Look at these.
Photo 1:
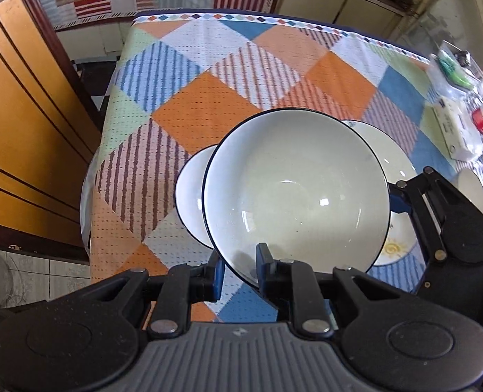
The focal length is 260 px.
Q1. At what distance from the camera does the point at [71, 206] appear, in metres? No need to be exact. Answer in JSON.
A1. {"result_m": 0.50}

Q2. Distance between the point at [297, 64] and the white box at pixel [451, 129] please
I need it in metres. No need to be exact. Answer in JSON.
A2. {"result_m": 0.37}

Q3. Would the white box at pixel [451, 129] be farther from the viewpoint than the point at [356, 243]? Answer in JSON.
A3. {"result": true}

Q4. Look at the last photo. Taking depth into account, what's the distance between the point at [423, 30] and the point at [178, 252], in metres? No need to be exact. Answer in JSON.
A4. {"result_m": 1.75}

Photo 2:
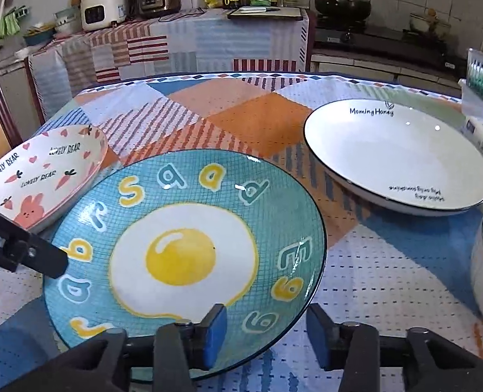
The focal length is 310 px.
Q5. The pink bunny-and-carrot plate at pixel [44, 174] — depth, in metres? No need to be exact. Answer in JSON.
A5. {"result_m": 0.33}

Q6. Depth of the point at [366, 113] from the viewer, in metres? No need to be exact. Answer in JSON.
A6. {"result_m": 0.36}

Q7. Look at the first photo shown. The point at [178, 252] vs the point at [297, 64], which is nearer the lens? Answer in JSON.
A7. {"result": "point at [178, 252]"}

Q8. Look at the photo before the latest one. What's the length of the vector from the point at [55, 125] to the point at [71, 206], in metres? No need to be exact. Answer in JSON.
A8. {"result_m": 0.18}

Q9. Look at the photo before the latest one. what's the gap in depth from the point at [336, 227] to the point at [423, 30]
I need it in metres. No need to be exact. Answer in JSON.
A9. {"result_m": 0.87}

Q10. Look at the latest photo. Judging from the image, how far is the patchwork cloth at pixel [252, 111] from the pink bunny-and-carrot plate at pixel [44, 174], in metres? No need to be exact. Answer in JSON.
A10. {"result_m": 0.28}

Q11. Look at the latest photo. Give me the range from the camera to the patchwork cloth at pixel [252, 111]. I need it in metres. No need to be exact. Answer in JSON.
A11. {"result_m": 0.41}

